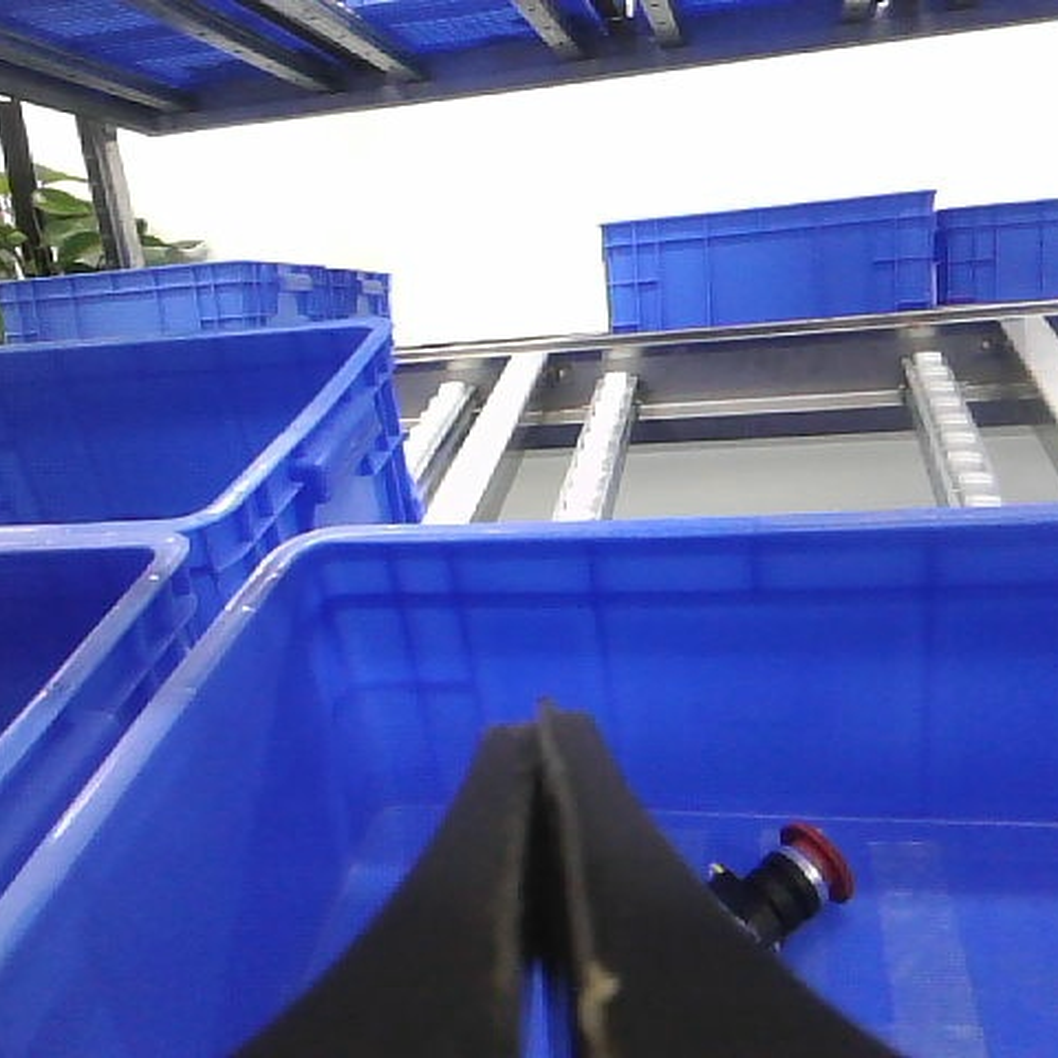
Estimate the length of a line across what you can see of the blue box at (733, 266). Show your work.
Actual span ≈ 41.7 cm
Endpoints: (609, 278), (934, 248)
Span in the image = √((934 - 609)² + (278 - 248)²) = 326 px
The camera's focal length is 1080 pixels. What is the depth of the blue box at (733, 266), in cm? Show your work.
Depth = focal length · actual span / span in the image = 1080 · 41.7 / 326 = 138.1 cm
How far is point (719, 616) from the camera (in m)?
0.473
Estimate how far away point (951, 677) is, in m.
0.468
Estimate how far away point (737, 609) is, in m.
0.470
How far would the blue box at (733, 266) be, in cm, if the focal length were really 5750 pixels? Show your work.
Depth = focal length · actual span / span in the image = 5750 · 41.7 / 326 = 735.5 cm
